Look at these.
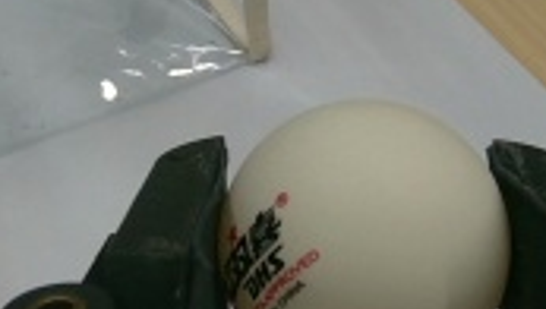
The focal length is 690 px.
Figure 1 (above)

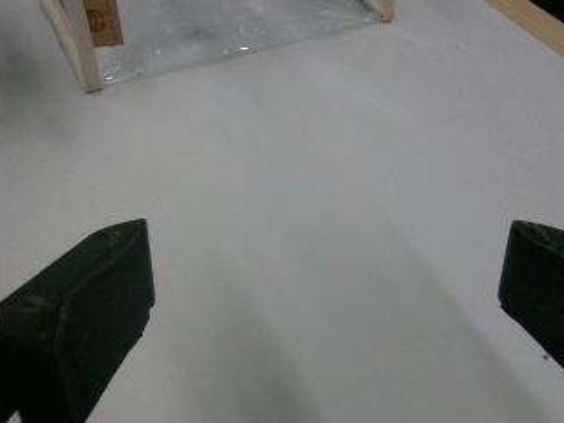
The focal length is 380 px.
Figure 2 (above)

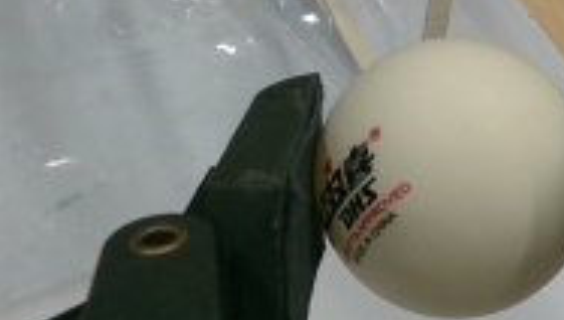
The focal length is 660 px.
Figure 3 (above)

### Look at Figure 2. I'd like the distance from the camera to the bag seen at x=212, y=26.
It's roughly 29.9 cm from the lens.

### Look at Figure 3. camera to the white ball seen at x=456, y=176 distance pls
7.9 cm, roughly.

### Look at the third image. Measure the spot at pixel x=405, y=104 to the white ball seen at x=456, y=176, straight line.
That's roughly 1.2 cm.

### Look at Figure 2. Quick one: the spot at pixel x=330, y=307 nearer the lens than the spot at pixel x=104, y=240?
no

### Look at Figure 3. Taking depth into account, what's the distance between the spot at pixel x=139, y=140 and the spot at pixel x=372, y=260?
24.4 cm

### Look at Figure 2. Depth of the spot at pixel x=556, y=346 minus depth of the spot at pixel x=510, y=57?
My estimate is -23.7 cm.

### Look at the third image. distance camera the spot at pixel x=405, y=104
It's 8.4 cm away.

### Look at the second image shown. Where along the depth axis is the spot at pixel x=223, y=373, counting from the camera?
16.0 cm from the camera.

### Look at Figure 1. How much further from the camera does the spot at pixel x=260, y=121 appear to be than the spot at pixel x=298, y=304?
by 21.3 cm

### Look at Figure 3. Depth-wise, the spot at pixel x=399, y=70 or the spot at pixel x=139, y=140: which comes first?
It looks like the spot at pixel x=399, y=70 is nearer.

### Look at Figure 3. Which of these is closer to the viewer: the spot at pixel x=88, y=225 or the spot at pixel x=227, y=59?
The spot at pixel x=88, y=225, I think.

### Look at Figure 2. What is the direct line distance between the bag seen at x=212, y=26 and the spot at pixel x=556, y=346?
Around 30.3 cm.

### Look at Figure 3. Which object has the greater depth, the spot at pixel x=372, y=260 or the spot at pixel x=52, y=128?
The more distant is the spot at pixel x=52, y=128.

